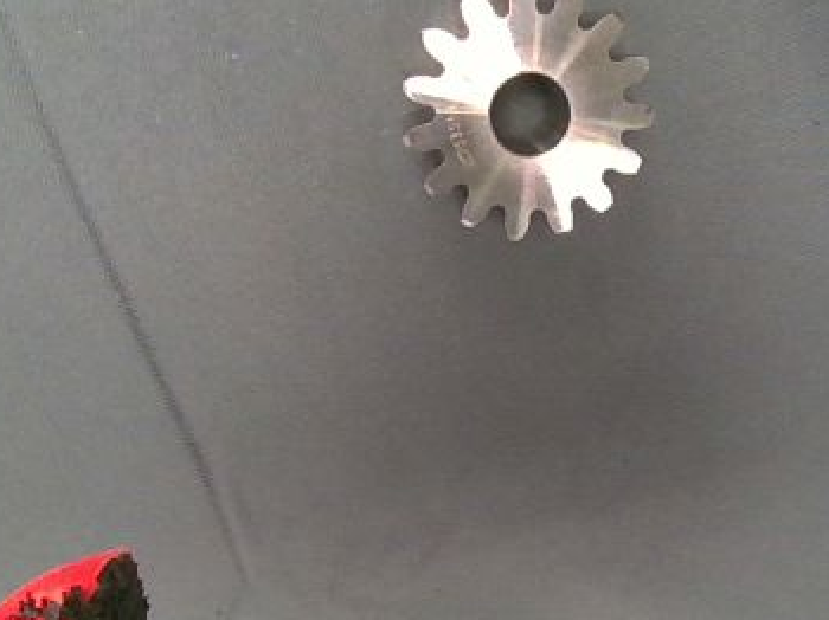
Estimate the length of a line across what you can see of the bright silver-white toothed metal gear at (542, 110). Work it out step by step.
Actual size ~ 4.5 cm
Opposite edges: (434, 110), (650, 110)
Size in pixels = 650 - 434 = 216 px
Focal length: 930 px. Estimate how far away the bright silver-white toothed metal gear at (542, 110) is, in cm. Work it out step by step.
Distance from the camera = focal length * actual size / size in pixels = 930 * 4.5 / 216 = 19.4 cm
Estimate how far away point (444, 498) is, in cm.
25.7
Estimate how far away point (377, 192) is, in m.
0.222
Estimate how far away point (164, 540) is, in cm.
25.1
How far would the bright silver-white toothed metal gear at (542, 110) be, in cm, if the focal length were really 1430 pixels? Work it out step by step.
Distance from the camera = focal length * actual size / size in pixels = 1430 * 4.5 / 216 = 29.8 cm
